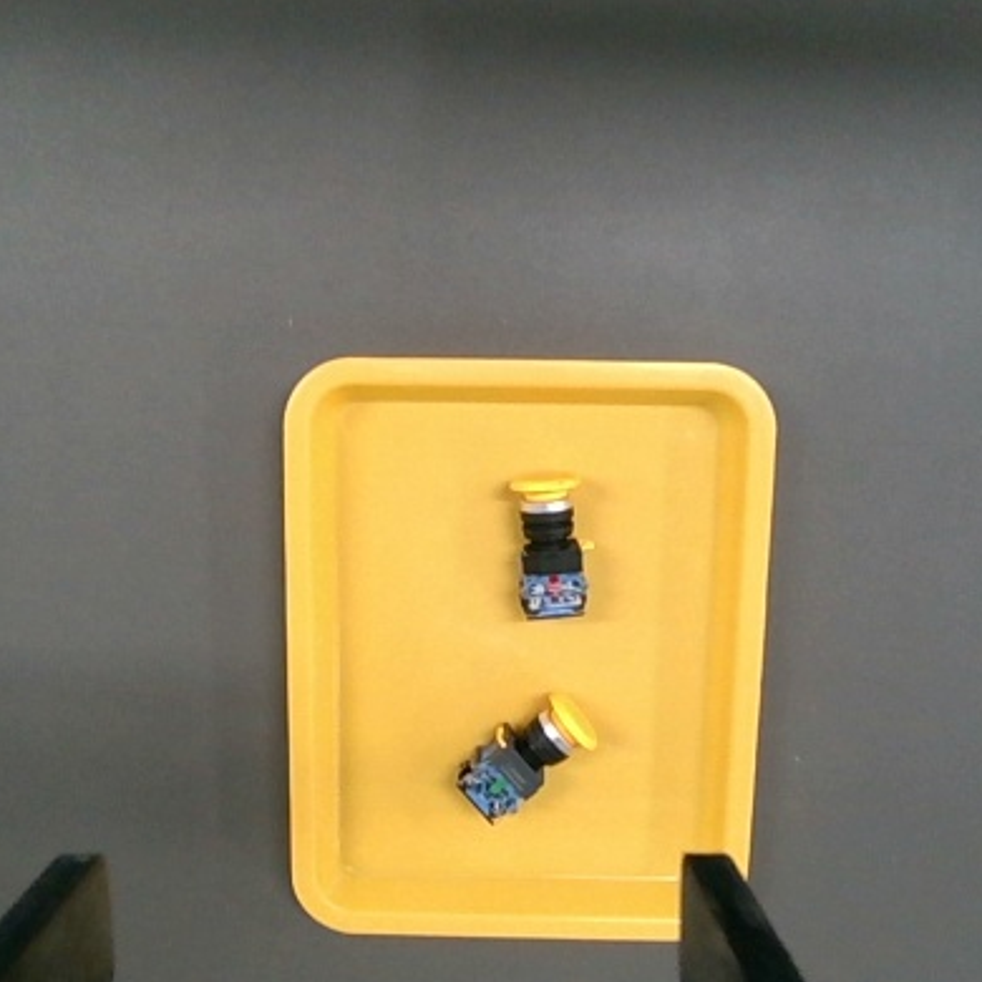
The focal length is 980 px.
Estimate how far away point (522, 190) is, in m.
0.532
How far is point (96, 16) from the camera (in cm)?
52.6
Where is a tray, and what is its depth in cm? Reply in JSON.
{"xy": [414, 648], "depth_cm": 57.0}
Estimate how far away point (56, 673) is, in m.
0.583
